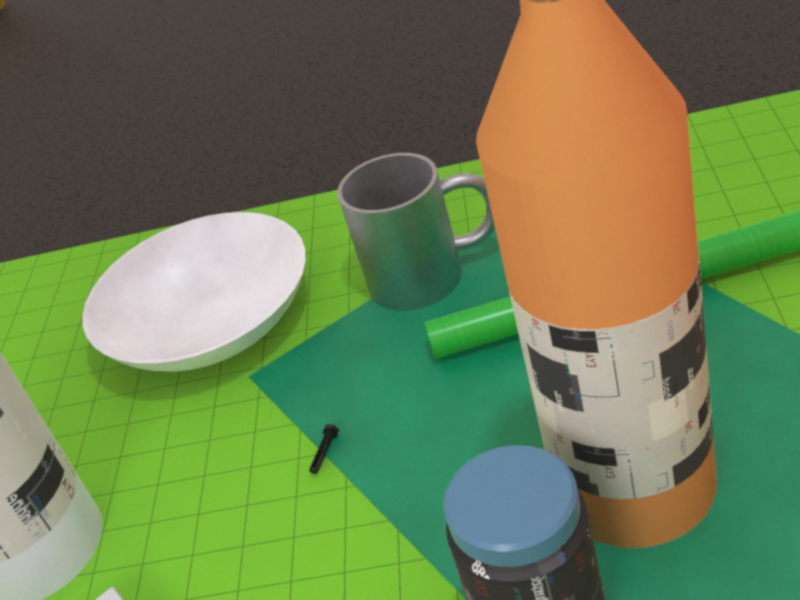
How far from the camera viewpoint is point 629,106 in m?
0.42

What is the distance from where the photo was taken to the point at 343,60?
2547 millimetres

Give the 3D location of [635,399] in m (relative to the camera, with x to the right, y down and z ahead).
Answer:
(0.108, 0.046, 0.502)

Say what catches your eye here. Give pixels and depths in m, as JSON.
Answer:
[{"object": "mug", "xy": [409, 232], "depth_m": 0.722}, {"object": "bowl", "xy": [196, 292], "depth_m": 0.835}]

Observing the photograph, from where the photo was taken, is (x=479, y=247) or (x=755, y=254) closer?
(x=755, y=254)

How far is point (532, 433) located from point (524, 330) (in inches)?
6.12

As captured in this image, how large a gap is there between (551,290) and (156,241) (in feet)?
1.47

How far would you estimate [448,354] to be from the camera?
712mm

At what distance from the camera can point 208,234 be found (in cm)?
84.5

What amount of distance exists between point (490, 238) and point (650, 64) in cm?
37.4

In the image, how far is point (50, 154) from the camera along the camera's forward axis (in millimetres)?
2530

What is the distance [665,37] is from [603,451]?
1910mm

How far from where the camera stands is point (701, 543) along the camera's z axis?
56.3cm

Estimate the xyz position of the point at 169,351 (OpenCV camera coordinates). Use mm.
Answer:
(-166, 37, 787)

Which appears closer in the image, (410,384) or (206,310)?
(410,384)

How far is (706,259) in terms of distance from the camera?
0.70 m

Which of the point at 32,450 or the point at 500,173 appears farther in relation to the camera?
the point at 32,450

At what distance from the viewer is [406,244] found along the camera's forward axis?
28.64 inches
